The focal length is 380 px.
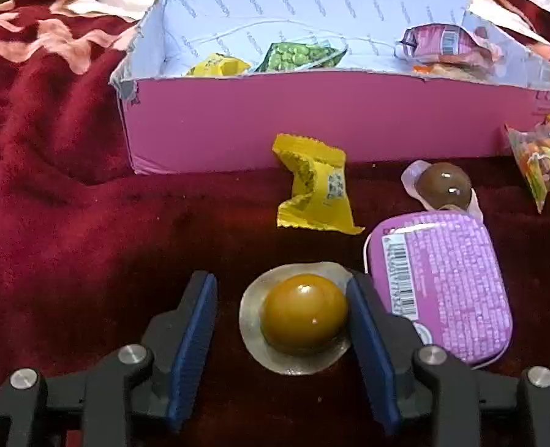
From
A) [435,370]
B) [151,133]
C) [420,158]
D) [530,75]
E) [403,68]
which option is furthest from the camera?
[403,68]

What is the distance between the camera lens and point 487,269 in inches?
4.44

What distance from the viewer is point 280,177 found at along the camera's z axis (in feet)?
0.540

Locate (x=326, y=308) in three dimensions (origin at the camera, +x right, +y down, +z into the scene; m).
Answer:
(0.015, 0.025, 0.107)

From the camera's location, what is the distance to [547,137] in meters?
0.163

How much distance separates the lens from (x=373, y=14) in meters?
0.276

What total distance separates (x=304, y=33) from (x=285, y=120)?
6.88 inches

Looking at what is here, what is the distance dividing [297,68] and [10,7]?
1.580 ft

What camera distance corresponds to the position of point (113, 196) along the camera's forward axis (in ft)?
0.501

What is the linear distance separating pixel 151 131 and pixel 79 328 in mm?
84

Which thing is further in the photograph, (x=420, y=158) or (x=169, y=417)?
(x=420, y=158)

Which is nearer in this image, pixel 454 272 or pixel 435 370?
pixel 435 370

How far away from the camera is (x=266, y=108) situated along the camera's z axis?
0.147 metres

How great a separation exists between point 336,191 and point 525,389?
0.094 m

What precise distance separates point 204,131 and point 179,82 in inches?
0.97

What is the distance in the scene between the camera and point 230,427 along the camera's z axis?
97 millimetres

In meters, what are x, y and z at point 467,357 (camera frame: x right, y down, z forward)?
(0.057, 0.041, 0.096)

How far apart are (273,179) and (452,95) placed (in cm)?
9.3

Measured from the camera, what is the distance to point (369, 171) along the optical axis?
17.1 cm

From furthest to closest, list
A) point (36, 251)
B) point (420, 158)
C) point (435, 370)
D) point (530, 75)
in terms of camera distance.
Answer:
point (530, 75) > point (420, 158) > point (36, 251) > point (435, 370)

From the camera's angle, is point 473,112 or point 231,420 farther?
point 473,112

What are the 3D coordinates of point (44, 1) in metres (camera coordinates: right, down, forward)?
(-0.340, -0.313, 0.399)

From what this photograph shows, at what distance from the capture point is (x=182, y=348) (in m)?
0.085
